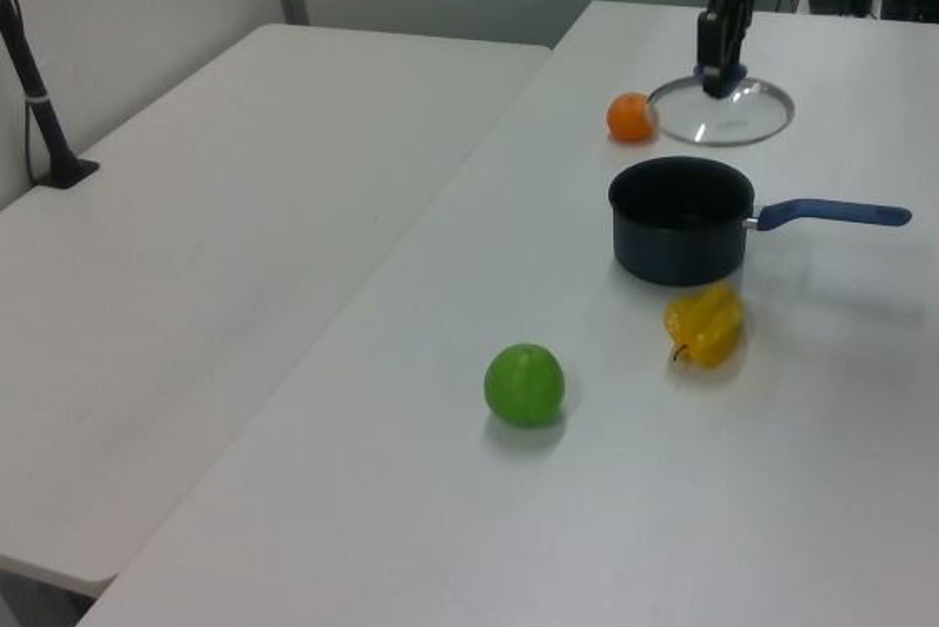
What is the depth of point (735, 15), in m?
1.079
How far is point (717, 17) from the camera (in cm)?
104.6
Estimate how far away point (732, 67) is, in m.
1.171
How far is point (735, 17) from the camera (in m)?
1.080
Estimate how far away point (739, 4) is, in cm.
107.6
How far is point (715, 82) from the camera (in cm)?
111.3
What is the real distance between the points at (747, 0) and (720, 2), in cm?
4.8
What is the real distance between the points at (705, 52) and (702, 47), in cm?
2.4
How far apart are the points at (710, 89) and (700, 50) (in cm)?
5.8
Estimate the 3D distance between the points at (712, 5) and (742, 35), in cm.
9.3
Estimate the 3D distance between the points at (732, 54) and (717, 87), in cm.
6.5
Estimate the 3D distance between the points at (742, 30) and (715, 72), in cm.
7.1
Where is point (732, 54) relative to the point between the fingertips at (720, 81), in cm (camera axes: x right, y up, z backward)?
1.4, 3.2, -0.6
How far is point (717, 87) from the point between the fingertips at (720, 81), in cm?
3.8
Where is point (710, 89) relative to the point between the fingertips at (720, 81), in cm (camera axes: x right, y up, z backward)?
-1.7, -1.6, 3.4
